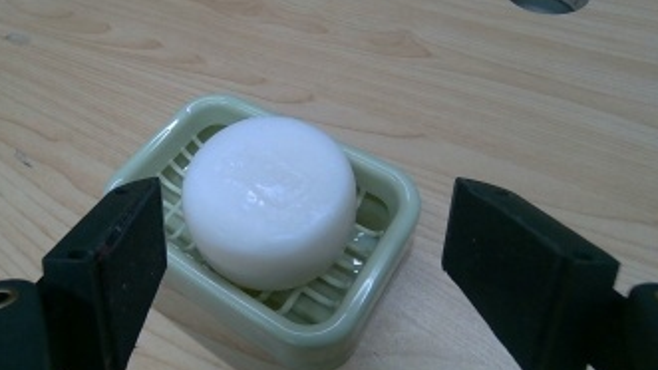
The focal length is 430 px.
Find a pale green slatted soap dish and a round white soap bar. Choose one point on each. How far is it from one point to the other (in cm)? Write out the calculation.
Pale green slatted soap dish: pixel (386, 251), depth ~ 15.6 cm
Round white soap bar: pixel (267, 199), depth ~ 15.1 cm
Offset in the image plane ~ 4.7 cm
Depth offset = 15.6 - 15.1 = 0.5 cm
Straight-line distance = sqrt(offset in the image plane**2 + depth offset**2) = sqrt(4.7**2 + 0.5**2) = 4.7 cm
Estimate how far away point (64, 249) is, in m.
0.069
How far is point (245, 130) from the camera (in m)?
0.169
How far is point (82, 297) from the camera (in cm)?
6.8
